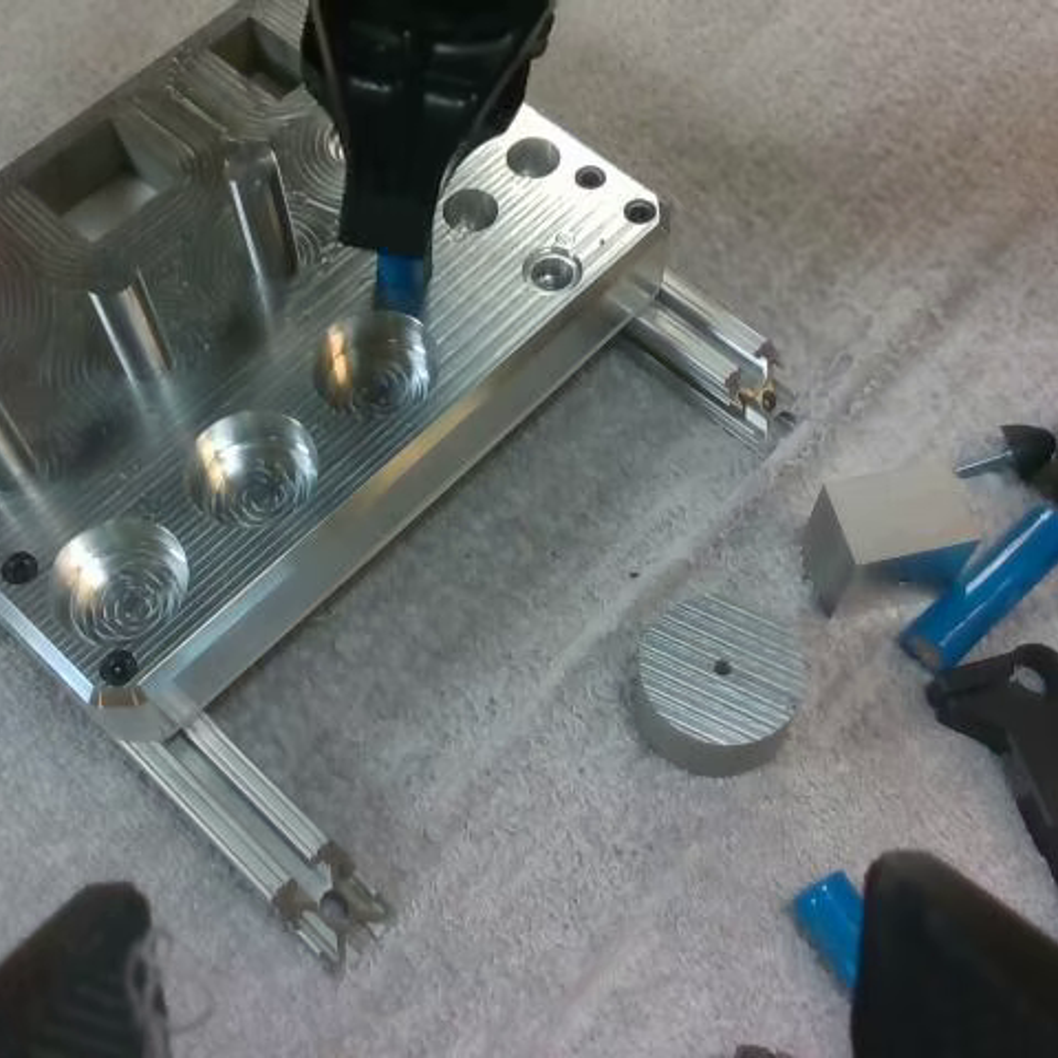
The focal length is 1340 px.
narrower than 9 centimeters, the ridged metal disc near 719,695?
yes
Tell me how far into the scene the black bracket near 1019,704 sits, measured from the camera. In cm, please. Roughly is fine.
about 41 centimeters
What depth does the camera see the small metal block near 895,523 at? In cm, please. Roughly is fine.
about 41 centimeters
